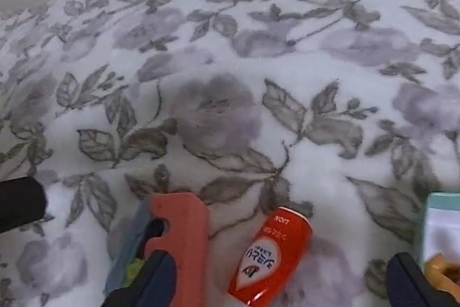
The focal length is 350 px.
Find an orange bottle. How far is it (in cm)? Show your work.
Pixel: (273, 256)
Endpoints: (239, 264), (280, 291)
Span in pixels = sqrt((280 - 239)**2 + (291 - 264)**2) = 49 px
True span ~ 2.4 cm
Distance = focal length * true span / span in pixels = 350 * 2.4 / 49 = 17.1 cm
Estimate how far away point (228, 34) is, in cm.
28.7
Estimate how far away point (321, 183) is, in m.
0.203
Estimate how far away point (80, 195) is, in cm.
21.1
